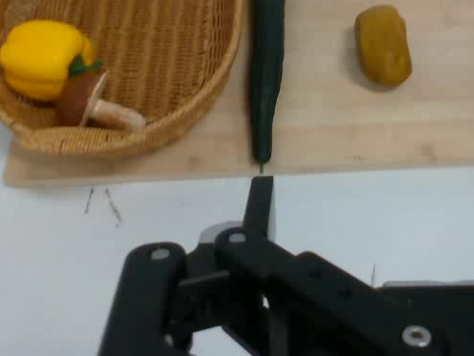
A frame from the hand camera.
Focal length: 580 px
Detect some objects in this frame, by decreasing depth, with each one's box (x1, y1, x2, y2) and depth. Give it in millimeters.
1. brown potato: [355, 5, 412, 87]; 604 mm
2. brown mushroom: [57, 72, 146, 131]; 560 mm

